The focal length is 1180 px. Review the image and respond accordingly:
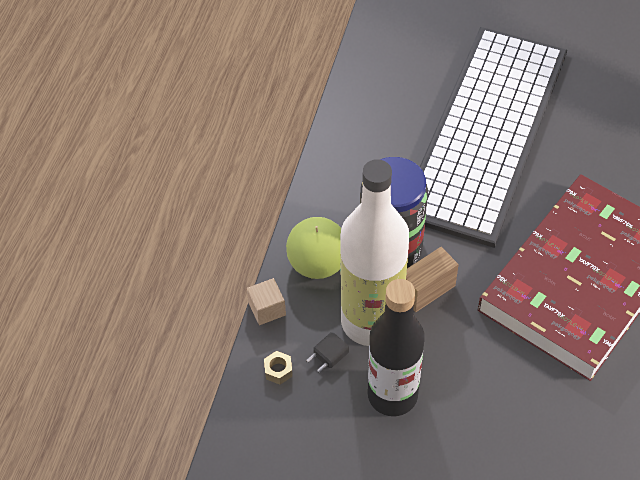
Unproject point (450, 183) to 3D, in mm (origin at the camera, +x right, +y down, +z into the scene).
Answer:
(172, -74, 1557)

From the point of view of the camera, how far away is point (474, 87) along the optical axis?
5.427 ft

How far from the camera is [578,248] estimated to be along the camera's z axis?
4.844 ft

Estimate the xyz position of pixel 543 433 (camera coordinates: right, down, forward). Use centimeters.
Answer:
(25.9, 22.5, 137.3)

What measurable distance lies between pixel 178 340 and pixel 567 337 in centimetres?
97.5

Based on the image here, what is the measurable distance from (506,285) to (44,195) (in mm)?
1241

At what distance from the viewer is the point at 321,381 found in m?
1.42

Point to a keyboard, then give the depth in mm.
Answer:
(488, 134), 1603 mm

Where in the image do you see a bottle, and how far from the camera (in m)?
(371, 253), 1.281 m

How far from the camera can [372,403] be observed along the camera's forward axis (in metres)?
1.39

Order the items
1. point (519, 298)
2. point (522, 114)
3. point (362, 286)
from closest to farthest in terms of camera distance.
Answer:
point (362, 286) < point (519, 298) < point (522, 114)

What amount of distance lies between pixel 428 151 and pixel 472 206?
10.7cm

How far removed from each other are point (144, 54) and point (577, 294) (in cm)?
144.5

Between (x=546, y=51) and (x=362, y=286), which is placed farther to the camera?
(x=546, y=51)

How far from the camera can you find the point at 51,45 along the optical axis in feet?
8.63

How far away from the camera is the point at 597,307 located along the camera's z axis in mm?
1428

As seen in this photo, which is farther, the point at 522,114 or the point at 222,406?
the point at 522,114

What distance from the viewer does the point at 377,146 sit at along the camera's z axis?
5.301 feet

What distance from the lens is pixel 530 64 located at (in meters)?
1.67
